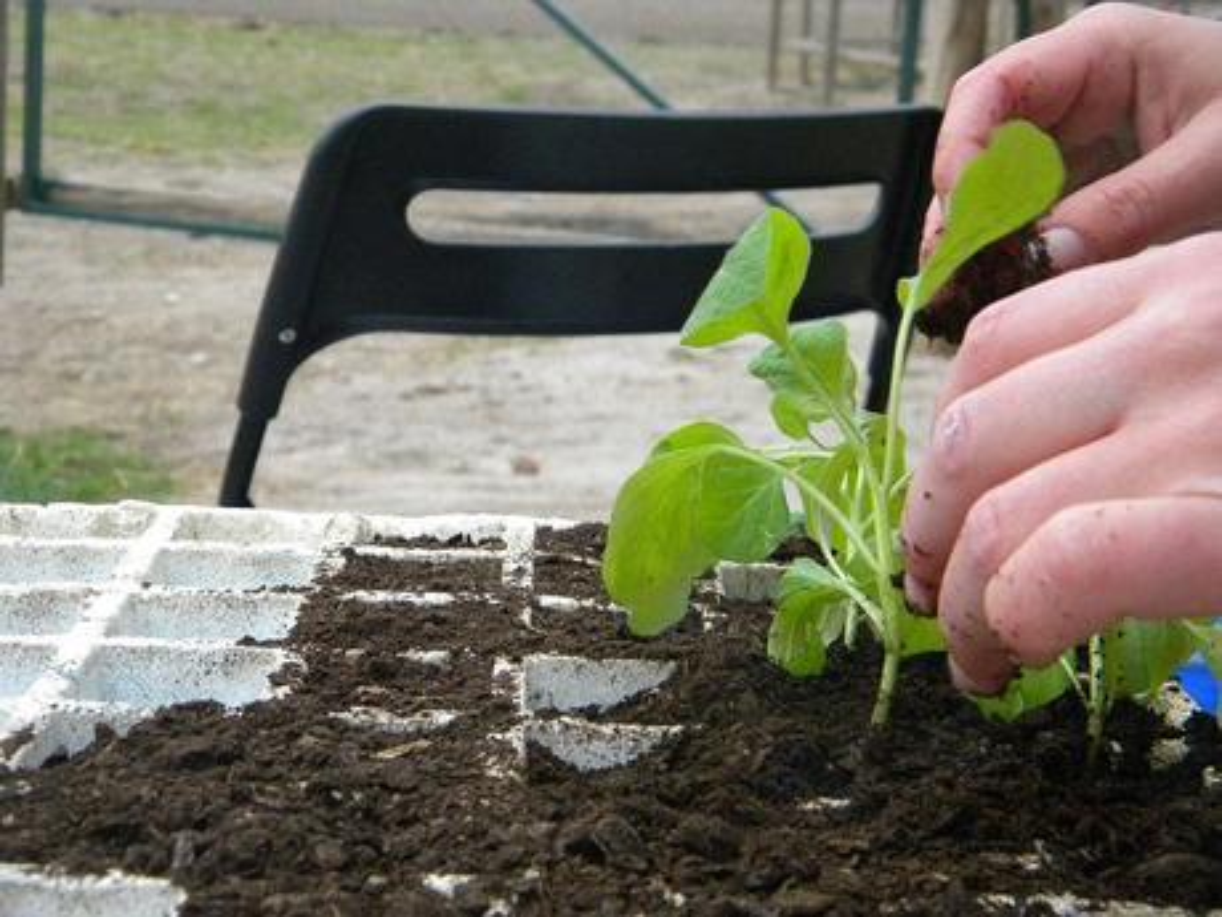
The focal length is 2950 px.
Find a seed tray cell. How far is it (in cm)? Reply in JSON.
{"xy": [176, 673], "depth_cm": 56.6}
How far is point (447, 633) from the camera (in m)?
0.595
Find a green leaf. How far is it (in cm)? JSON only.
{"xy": [689, 522], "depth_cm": 55.1}
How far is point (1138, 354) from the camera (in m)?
0.464
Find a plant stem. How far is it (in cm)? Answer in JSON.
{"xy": [896, 394], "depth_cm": 54.9}
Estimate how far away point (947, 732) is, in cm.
56.2
